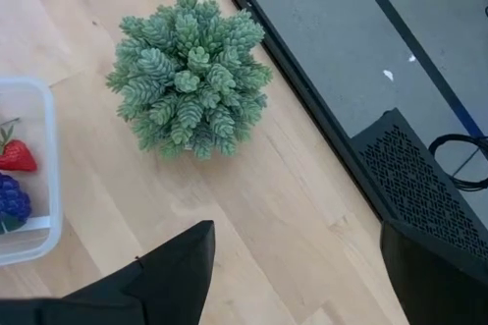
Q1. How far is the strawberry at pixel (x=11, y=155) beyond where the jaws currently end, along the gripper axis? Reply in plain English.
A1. 0.200 m along the approach axis.

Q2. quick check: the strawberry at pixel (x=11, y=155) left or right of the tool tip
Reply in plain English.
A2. Pretty sure it's left.

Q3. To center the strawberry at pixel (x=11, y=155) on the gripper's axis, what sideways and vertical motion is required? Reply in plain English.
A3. You'd move 0.261 m to the left and 0.031 m down.

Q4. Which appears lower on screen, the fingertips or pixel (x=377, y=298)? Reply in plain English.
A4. In the 2D image, pixel (x=377, y=298) appears lower than the fingertips.

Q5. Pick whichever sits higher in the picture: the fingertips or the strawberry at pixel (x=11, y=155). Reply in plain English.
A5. The strawberry at pixel (x=11, y=155) is higher in the picture.

